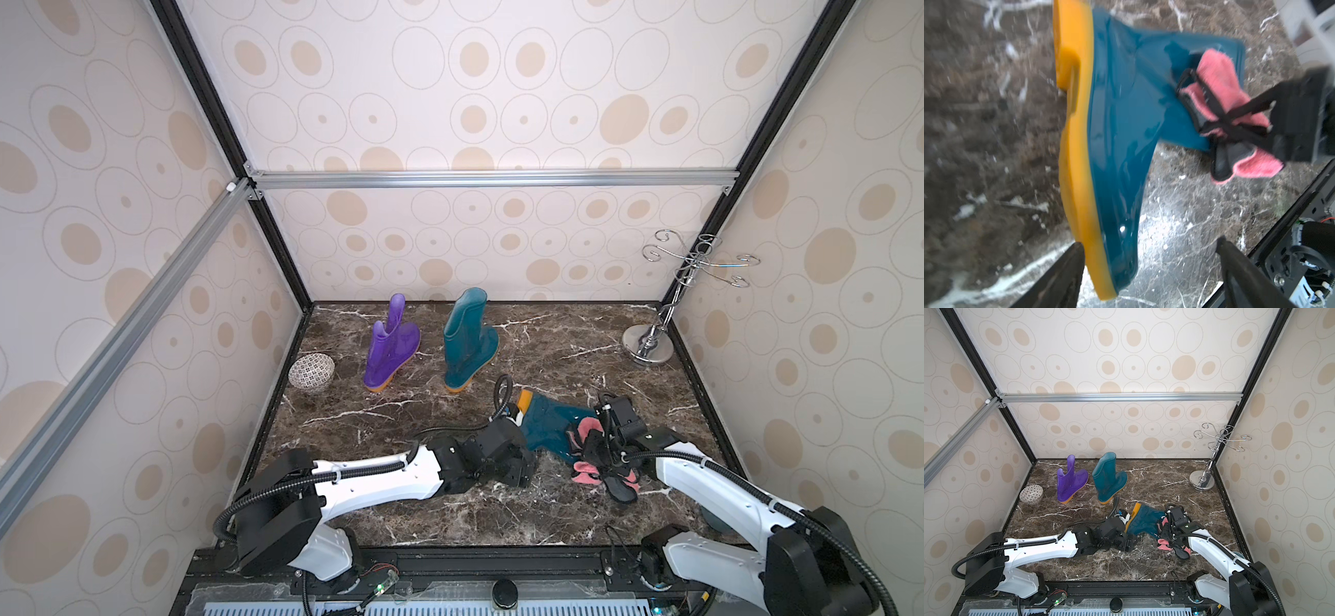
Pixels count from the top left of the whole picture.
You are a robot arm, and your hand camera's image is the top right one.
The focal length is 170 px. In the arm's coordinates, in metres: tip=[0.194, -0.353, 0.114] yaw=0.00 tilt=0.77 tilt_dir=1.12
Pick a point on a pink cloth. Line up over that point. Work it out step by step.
Pink cloth: at (1224, 88)
Where the gripper would land: (1113, 221)
Offset right in the picture: about 0.111 m
Offset up in the picture: about 0.141 m
Picture right, in the arm's axes = (cos(yaw), sin(yaw)) = (cos(0.00), sin(0.00)) = (1.000, 0.000)
Picture up, in the arm's axes = (-sin(yaw), cos(yaw)) = (0.000, 1.000)
Move = offset right * picture right + offset up * picture up = 0.111 * (1.000, 0.000) + 0.141 * (0.000, 1.000) = (0.111, 0.141) m
Target = tip + move = (0.194, -0.353) + (0.111, 0.141) = (0.305, -0.212) m
Distance to move = sqrt(0.111^2 + 0.141^2) = 0.179 m
Lined up before moving (within 0.02 m)? 0.179 >= 0.02, so no
